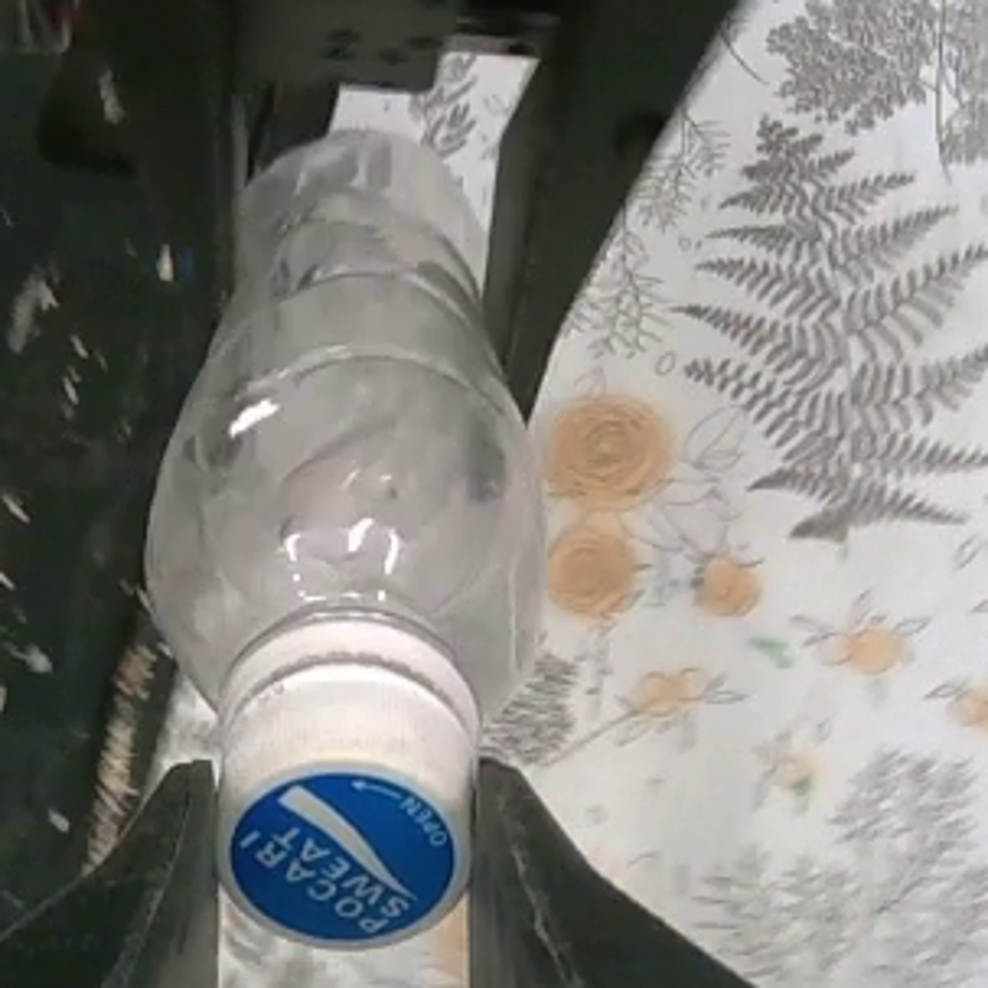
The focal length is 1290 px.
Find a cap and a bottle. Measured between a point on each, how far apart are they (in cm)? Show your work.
Cap: pixel (340, 852), depth: about 13.6 cm
Bottle: pixel (350, 503), depth: about 16.6 cm
Offset in the image plane: about 4.0 cm
Depth offset = 16.6 - 13.6 = 3.0 cm
Distance = sqrt(offset in the image plane^2 + depth offset^2) = sqrt(4.0^2 + 3.0^2) = 5.0 cm
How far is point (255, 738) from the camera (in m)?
0.139
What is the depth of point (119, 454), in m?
0.425
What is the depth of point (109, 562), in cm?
41.2
